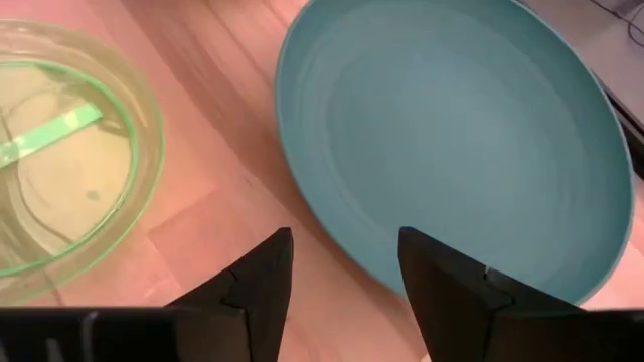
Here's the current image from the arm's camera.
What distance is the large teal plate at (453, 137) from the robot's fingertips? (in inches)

7.0 in

